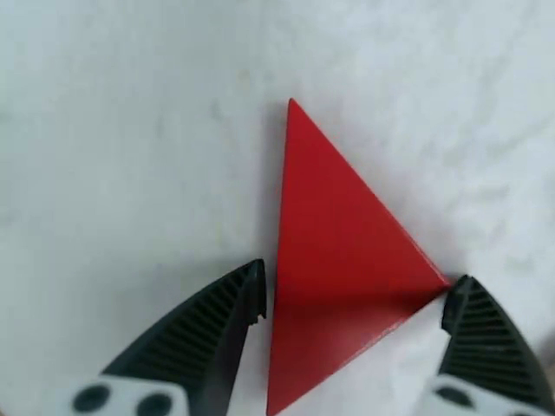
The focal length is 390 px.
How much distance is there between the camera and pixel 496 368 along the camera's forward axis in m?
0.08

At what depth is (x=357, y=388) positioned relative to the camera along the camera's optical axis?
0.412 feet

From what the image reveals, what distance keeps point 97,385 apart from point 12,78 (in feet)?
0.34

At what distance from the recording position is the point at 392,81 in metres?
0.11

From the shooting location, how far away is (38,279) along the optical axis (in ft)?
0.43

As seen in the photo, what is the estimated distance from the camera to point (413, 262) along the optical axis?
0.356ft

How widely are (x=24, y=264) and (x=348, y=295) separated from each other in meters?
0.11

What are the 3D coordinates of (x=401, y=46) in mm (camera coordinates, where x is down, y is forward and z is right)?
(-45, 110, 32)

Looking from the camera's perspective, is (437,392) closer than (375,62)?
Yes

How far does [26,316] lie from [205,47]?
10.8cm

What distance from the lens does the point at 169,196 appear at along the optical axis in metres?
0.12

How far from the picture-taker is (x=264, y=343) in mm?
127

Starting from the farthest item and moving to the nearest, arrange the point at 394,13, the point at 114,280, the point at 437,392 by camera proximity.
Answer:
the point at 114,280
the point at 394,13
the point at 437,392

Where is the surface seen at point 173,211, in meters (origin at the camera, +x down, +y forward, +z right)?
(0.001, 0.123, -0.036)

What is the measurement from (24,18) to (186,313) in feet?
0.34

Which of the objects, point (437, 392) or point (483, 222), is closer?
point (437, 392)

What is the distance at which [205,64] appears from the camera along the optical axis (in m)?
0.12

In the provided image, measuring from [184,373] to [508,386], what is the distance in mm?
66

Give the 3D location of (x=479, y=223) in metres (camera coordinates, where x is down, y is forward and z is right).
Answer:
(0.004, 0.114, 0.056)

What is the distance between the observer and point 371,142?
0.374 feet

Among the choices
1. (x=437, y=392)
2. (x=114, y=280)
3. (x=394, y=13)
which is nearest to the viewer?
(x=437, y=392)

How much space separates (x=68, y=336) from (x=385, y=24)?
0.464ft
